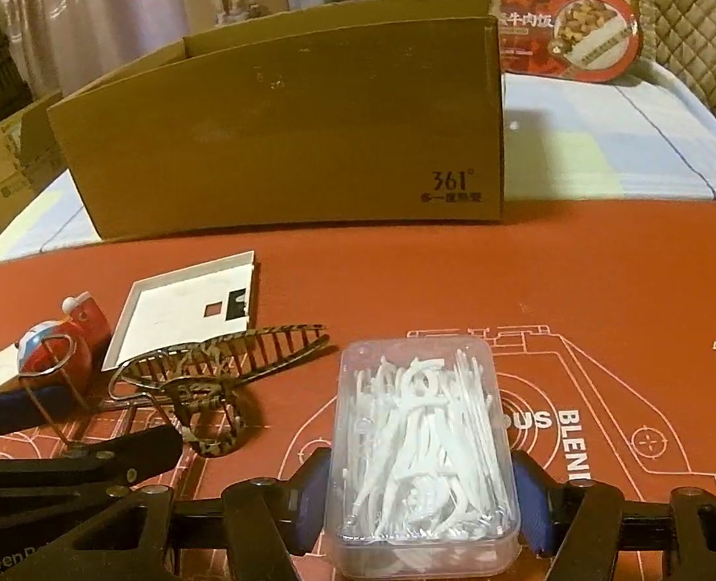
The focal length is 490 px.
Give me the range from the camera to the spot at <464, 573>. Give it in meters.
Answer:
0.108 meters or so.
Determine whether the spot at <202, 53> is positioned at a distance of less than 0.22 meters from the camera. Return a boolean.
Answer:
False
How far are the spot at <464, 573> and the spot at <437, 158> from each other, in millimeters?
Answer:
It's about 229 millimeters.
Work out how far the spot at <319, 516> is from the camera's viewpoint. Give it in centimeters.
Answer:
It's roughly 10.9 centimeters from the lens.
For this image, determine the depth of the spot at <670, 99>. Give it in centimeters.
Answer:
It's roughly 46.0 centimeters from the lens.
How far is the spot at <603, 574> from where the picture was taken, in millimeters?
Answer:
It's 56 millimeters away.
